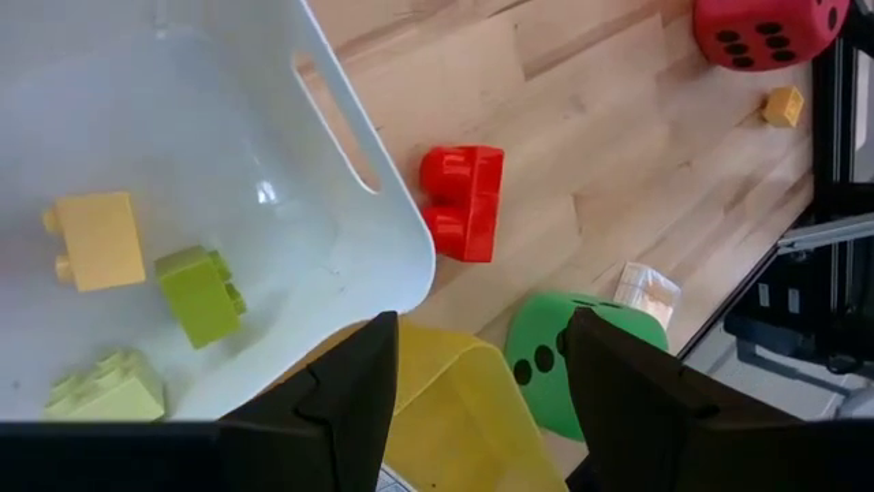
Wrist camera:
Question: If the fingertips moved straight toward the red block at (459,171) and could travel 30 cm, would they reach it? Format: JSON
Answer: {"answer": true}

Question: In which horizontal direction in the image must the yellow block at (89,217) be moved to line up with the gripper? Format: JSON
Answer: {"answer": "right"}

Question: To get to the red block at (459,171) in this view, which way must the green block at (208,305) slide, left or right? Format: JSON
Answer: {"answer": "right"}

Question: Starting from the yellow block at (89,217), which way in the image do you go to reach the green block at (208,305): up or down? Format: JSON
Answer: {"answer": "down"}

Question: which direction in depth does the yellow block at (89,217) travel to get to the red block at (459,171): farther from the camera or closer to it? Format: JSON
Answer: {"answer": "farther"}

